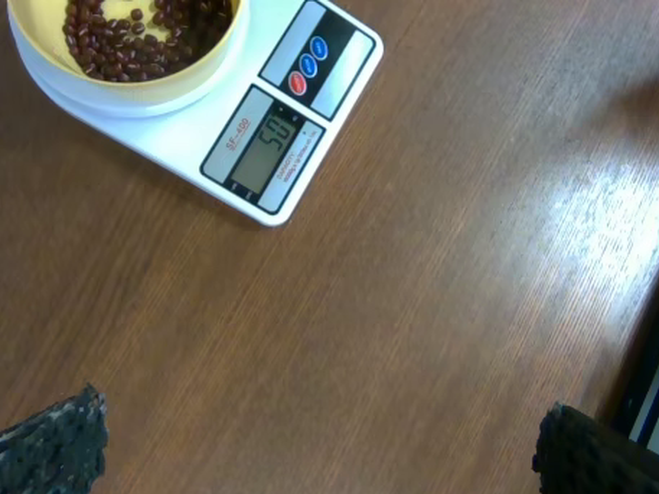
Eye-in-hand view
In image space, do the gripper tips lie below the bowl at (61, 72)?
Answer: Yes
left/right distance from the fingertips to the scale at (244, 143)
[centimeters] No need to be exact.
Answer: 5 centimeters left
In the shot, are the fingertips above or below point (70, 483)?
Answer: Above
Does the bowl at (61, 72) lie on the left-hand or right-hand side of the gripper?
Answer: Left
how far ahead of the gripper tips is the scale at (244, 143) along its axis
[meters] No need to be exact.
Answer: 0.23 meters
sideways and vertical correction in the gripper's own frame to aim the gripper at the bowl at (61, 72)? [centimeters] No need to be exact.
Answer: 14 centimeters left; 5 centimeters up
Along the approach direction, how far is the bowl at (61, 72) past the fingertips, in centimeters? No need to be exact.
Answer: 18 centimeters
